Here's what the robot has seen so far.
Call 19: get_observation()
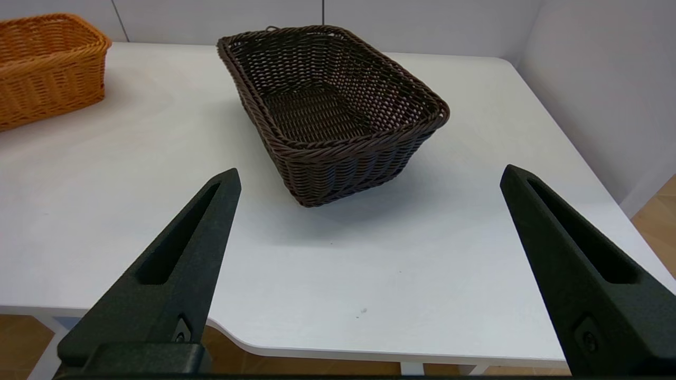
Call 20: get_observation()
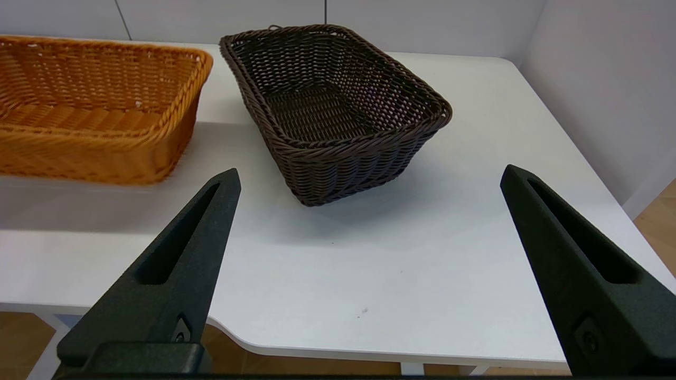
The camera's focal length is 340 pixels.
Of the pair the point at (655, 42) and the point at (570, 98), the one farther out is the point at (570, 98).
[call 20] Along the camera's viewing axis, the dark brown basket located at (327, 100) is 0.545 meters out.
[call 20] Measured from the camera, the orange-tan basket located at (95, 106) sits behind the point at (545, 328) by 0.215 meters.
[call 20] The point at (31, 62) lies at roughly 0.472 meters from the camera.
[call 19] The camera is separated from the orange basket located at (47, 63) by 0.463 meters.
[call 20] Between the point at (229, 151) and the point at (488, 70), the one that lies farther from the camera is the point at (488, 70).
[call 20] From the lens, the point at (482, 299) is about 0.311 meters away.
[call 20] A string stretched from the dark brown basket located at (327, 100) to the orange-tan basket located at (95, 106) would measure 0.349 meters.
